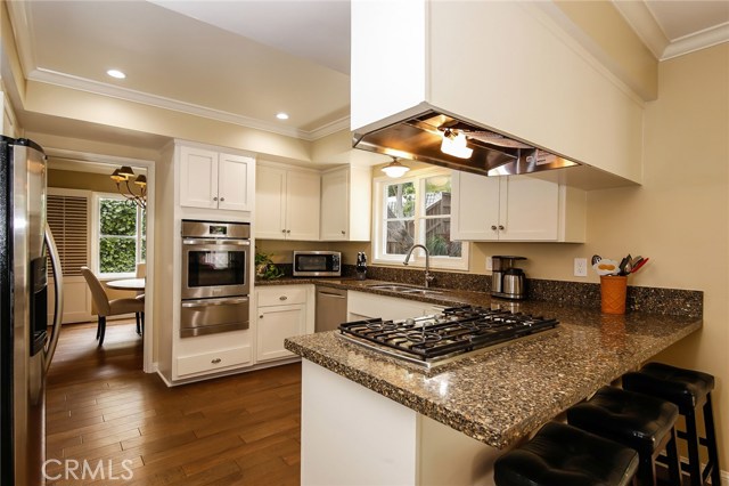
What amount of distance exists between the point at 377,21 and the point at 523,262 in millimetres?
2109

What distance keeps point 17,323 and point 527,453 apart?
1.87m

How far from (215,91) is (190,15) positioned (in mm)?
1511

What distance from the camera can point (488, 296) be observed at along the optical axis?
114 inches

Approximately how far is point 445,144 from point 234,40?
1532 millimetres

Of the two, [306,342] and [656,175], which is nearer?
[306,342]

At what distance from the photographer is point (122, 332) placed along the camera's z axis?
5.23 metres

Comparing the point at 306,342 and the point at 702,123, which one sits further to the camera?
the point at 702,123

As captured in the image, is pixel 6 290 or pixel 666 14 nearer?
pixel 6 290

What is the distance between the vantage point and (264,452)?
229cm

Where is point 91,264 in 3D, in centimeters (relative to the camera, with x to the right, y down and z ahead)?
(-428, 33, 591)

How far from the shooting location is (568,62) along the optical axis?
155cm

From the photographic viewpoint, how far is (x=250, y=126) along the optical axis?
3.65 metres

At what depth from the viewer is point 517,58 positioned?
1312mm

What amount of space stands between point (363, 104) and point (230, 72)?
6.08 feet

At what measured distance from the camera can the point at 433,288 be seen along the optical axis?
3436 mm

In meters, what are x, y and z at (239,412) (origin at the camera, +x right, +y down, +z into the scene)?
(-0.93, 1.26, 2.82)

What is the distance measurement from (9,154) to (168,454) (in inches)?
70.9

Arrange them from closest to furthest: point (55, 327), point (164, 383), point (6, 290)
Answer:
1. point (6, 290)
2. point (55, 327)
3. point (164, 383)

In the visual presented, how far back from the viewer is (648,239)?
2.21 metres

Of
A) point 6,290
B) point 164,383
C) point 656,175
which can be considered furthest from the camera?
point 164,383

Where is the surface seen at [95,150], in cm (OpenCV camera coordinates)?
(-239, -82, 335)

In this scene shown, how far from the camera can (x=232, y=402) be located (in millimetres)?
3008
